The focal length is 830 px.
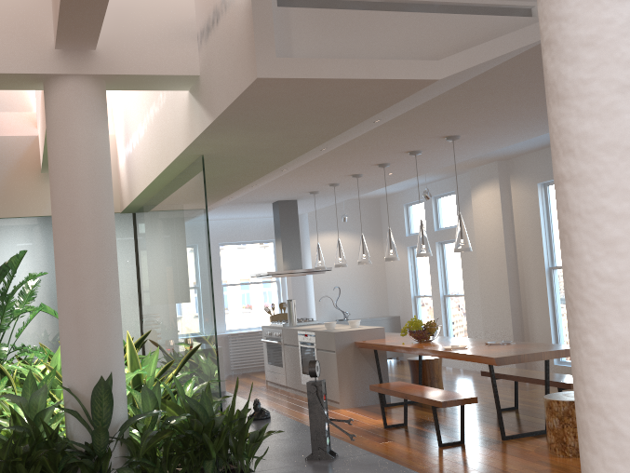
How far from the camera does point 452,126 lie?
6.54 meters

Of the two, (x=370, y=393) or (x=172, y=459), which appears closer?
(x=172, y=459)

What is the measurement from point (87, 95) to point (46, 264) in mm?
4409

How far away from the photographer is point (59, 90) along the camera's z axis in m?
4.39

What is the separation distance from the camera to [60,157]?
172 inches

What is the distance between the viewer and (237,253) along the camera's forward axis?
13.8 metres

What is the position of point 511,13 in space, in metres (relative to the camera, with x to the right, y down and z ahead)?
(1.00, -1.13, 4.19)

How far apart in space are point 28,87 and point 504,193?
692cm

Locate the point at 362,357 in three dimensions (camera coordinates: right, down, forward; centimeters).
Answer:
(52, 132, 901)

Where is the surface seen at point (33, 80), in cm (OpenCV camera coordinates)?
(-151, -83, 444)

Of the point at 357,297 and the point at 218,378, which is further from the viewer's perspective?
the point at 357,297

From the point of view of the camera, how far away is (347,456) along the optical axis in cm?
471

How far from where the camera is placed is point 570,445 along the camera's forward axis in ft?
19.1

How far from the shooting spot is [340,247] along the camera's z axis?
9.70 metres

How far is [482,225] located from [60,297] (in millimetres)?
7222

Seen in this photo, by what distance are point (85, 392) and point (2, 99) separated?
17.0ft

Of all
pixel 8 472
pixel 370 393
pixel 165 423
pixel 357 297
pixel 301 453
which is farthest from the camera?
pixel 357 297

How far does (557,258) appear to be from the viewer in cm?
959

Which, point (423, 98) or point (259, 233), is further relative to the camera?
point (259, 233)

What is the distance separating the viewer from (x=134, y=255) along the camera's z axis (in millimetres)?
8722

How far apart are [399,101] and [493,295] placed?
264 inches

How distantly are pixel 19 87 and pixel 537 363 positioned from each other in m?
7.24

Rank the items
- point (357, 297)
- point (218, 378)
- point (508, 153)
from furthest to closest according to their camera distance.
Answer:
1. point (357, 297)
2. point (508, 153)
3. point (218, 378)
